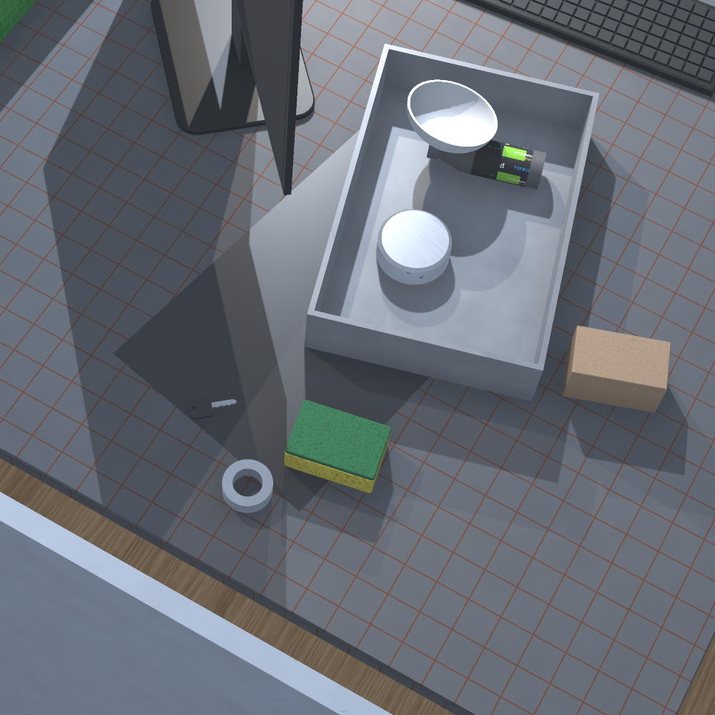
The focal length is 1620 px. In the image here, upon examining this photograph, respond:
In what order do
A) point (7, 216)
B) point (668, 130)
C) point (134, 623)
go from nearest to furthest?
point (134, 623) < point (7, 216) < point (668, 130)

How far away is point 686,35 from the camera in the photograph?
2030 mm

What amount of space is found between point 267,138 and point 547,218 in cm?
34.7

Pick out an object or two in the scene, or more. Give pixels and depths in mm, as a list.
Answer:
- box [616, 369]: 1751 mm

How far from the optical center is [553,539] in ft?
5.636

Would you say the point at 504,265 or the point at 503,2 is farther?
the point at 503,2

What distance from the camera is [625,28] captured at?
2.025 m

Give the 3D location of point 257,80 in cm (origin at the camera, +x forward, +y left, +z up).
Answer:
(176.6, 11.0, 30.3)

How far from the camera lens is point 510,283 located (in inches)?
73.08

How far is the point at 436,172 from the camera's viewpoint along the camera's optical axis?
1920 mm

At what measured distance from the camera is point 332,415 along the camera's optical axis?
172.1 centimetres

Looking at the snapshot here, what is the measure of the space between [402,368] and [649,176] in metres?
0.407

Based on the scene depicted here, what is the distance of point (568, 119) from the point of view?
194.6cm

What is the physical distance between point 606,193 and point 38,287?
2.218ft

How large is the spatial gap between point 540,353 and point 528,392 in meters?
0.059

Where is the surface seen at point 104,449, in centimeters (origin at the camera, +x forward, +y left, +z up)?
(173.0, 27.1, -9.8)

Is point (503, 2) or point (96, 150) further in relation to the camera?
point (503, 2)

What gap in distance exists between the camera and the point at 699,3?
2056 millimetres
